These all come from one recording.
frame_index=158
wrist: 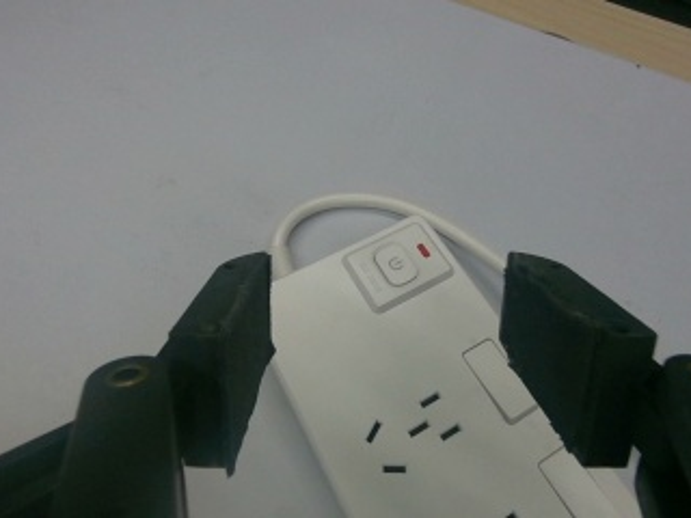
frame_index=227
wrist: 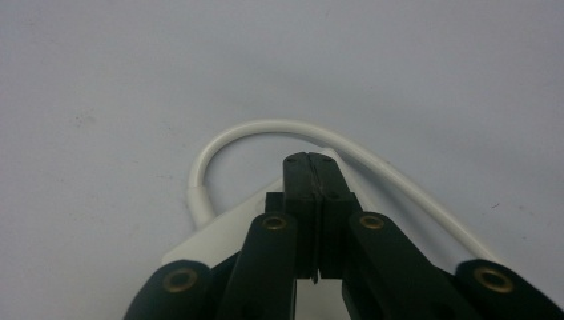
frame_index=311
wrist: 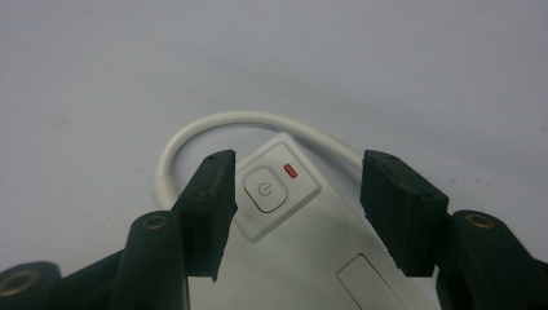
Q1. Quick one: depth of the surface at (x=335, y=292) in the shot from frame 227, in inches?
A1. 3.4 inches

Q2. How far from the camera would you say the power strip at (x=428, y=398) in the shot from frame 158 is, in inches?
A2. 6.6 inches

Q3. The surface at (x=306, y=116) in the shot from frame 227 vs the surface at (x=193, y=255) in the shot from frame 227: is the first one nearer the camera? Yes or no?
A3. no

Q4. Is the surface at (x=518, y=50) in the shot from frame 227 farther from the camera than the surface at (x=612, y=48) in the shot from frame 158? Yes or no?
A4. no

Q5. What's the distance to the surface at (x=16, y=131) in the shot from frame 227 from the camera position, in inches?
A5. 6.0 inches

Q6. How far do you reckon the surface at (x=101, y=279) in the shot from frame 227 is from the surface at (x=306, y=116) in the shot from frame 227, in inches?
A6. 5.0 inches

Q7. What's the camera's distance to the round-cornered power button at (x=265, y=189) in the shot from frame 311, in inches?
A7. 4.6 inches

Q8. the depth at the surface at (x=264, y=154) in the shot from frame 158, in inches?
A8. 9.9 inches

